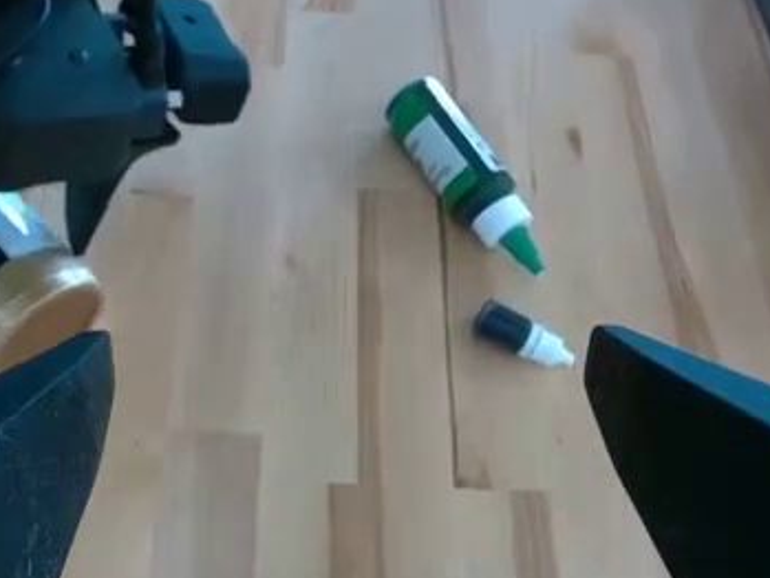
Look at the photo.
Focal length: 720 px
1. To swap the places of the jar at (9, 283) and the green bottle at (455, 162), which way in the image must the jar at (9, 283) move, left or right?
Right
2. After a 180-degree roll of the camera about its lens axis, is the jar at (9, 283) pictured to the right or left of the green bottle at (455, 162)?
Right
